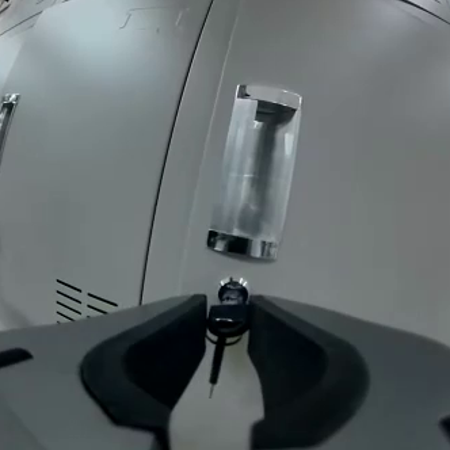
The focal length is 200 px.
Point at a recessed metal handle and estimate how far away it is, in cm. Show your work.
Pixel: (254, 170)
Edge pixels: (222, 165), (292, 178)
Apparent size = √((292 − 222)² + (178 − 165)²) = 71 px
True size ≈ 4.6 cm
Distance from the camera = focal length × true size / apparent size = 200 × 4.6 / 71 = 13.0 cm
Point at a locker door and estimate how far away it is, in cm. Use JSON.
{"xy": [384, 195], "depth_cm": 12.2}
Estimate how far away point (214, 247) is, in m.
0.133
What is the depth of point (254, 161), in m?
0.132
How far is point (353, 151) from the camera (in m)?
0.126
